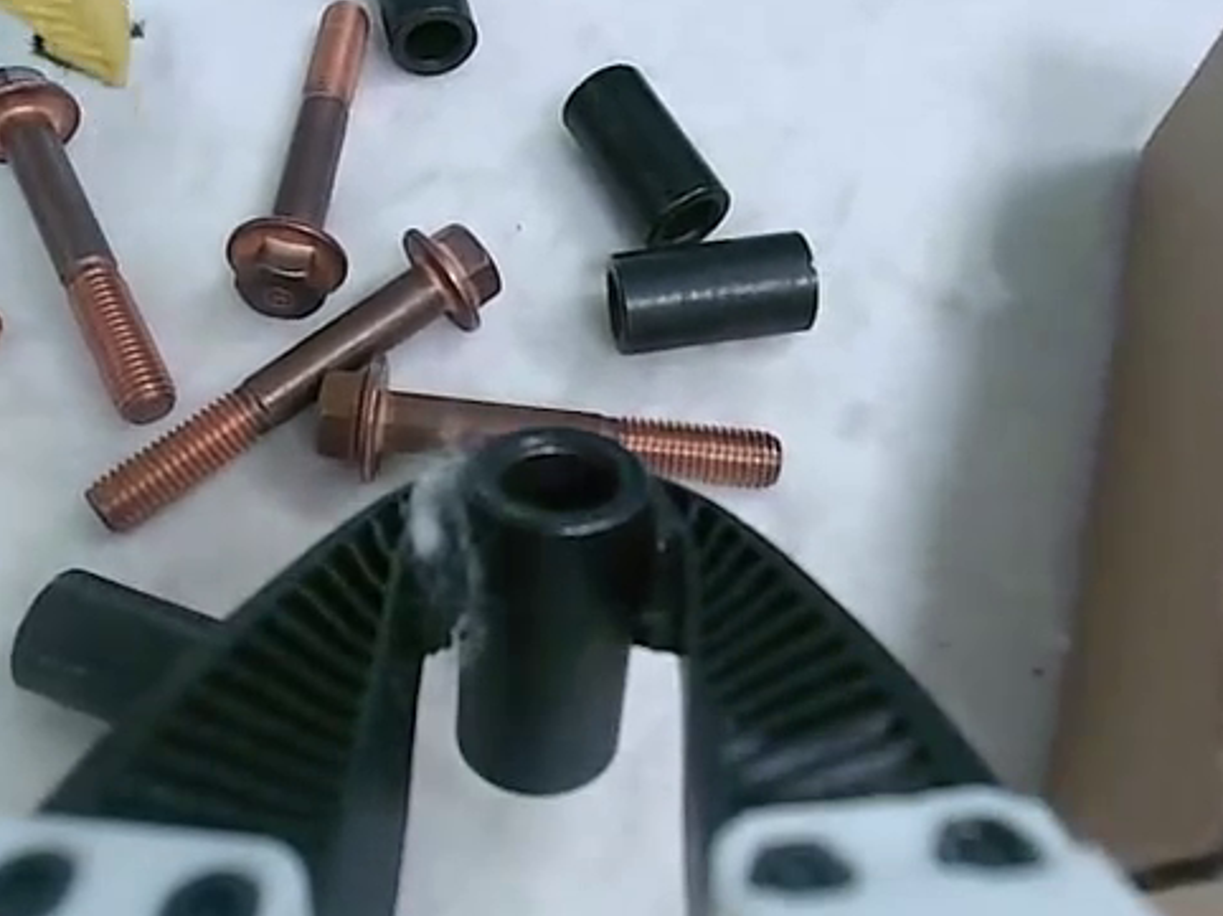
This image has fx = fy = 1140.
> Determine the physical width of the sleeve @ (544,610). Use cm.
Approximately 2.8 cm
